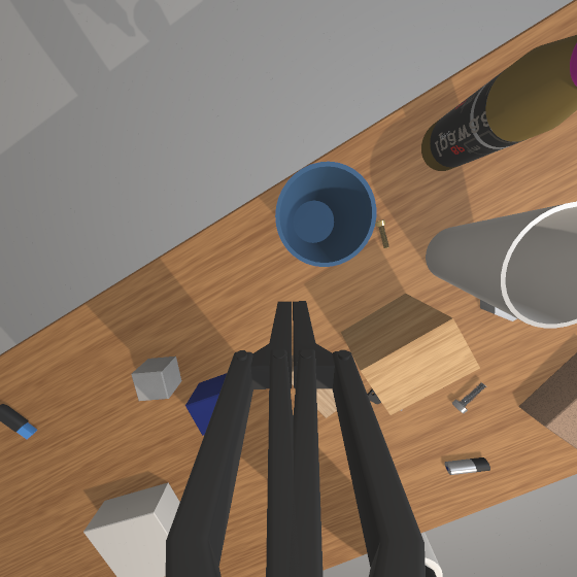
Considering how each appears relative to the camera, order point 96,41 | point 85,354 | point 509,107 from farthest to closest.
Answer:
point 96,41
point 85,354
point 509,107

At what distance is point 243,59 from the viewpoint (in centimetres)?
100.7

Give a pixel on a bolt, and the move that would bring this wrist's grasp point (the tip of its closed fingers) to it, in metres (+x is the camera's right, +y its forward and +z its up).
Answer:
(382,233), offset (0.095, 0.102, 0.070)

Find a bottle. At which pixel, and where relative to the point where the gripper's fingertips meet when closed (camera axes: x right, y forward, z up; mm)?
(508, 107), offset (130, 0, 122)

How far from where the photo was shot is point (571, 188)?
0.785ft

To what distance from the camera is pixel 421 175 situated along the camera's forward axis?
238 mm

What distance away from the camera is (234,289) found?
26.6 cm

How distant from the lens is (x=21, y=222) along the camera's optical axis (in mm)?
1168

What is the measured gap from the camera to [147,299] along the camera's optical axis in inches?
10.61

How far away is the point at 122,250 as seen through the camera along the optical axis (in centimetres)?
119.7

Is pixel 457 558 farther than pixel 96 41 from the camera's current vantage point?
Yes

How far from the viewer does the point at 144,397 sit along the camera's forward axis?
260 millimetres

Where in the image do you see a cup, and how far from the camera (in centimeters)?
[326,213], 24.3 centimeters

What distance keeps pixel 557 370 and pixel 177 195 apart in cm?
132.5

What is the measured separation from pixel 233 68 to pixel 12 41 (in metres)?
0.933

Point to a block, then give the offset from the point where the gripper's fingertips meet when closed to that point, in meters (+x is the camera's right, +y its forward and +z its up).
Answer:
(408, 351), offset (0.097, 0.053, -0.039)

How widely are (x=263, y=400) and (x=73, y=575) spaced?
44.9 cm

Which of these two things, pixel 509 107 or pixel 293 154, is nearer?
pixel 509 107

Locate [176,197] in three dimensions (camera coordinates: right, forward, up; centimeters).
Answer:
(-53.8, 113.6, 43.9)

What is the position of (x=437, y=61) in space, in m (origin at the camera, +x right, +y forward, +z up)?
(0.633, 1.004, 0.966)

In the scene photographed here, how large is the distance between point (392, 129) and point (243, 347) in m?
0.278
